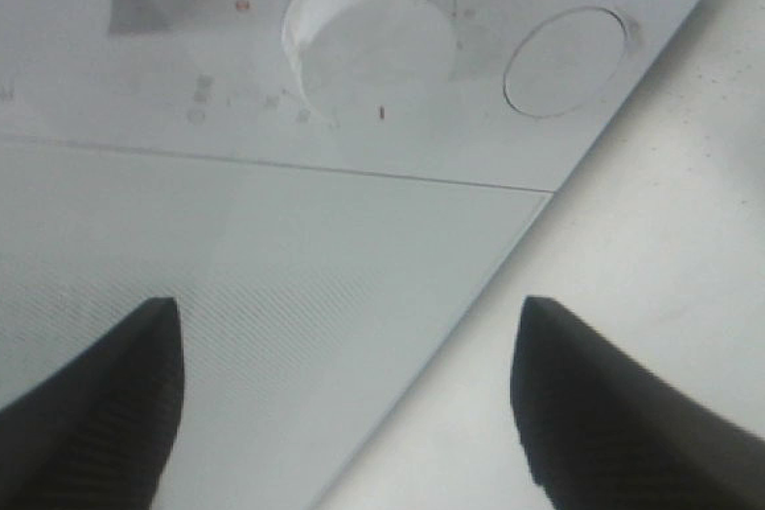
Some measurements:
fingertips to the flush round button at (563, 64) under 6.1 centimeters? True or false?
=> False
